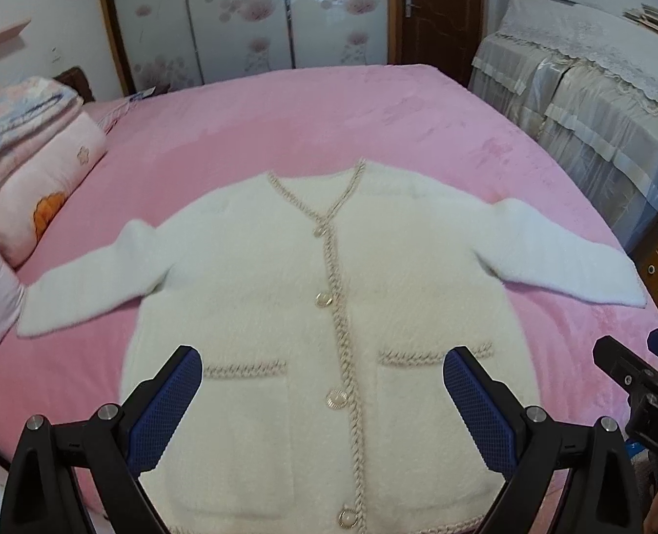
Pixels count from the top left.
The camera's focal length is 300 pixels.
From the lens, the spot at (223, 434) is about 27 cm away.
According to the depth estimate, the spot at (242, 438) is 27 cm from the camera.
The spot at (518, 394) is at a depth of 28 cm.
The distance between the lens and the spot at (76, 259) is 47 cm.
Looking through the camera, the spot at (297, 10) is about 147 cm away.
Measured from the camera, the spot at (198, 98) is 112 cm away.
